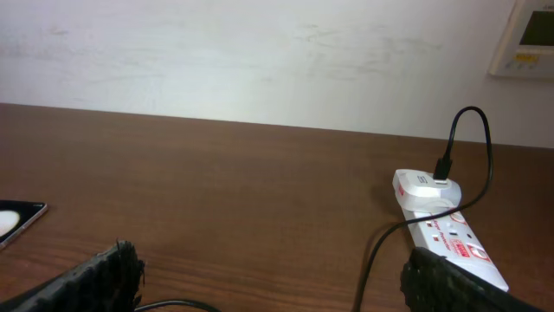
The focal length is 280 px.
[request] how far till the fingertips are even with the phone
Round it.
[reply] approx. 21 cm
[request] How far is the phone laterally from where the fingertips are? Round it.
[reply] left 32 cm
